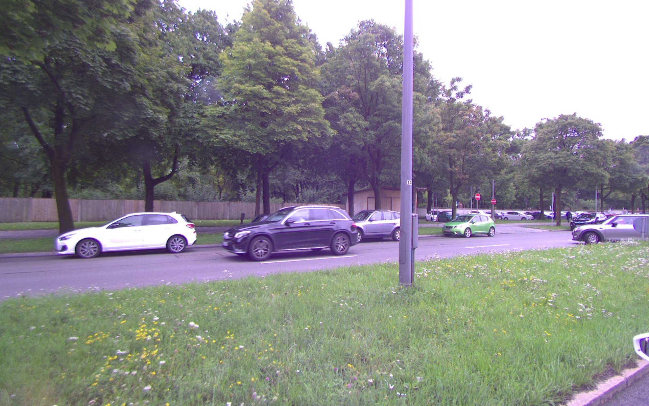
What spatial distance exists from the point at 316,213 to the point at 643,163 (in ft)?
160

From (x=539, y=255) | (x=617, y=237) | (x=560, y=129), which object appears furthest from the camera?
(x=560, y=129)

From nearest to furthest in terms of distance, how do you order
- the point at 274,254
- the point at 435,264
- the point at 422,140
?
the point at 435,264 < the point at 274,254 < the point at 422,140

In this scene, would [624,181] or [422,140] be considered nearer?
[422,140]

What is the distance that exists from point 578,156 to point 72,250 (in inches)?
1483

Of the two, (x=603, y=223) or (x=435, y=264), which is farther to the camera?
(x=603, y=223)

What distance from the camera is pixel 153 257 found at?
1011cm

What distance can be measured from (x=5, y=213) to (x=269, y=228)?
2726 cm

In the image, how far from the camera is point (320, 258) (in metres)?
9.79

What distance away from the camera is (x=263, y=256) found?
10318 mm

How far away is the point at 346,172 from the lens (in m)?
27.0

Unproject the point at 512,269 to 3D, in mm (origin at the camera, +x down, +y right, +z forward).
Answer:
(1226, 3675, 6602)

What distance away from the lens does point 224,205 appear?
34245 mm

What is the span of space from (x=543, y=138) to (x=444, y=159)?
1406 centimetres

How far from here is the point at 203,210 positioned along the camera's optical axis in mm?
33173

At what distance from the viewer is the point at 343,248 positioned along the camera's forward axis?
1242 cm

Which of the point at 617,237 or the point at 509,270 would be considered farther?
the point at 617,237

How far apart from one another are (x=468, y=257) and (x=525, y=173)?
105ft

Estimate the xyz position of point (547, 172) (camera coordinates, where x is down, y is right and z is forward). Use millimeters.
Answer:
(-3443, 23780, 35907)

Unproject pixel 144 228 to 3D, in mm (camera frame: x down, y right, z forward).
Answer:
(777, -6406, 11684)

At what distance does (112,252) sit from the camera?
11.5 m

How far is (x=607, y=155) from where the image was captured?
36.7 metres

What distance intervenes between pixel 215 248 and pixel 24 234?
9.39 metres
